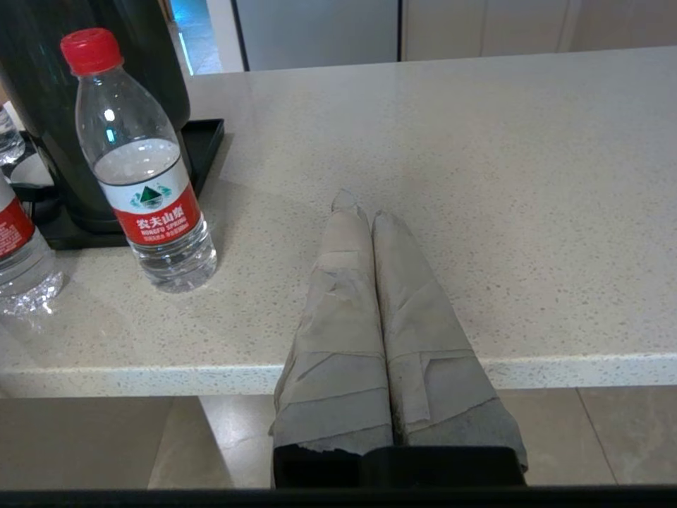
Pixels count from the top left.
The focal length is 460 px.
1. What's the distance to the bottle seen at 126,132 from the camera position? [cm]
29.4 centimeters
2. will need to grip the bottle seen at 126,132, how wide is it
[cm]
6.1 centimeters
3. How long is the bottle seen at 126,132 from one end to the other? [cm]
20.3 centimeters
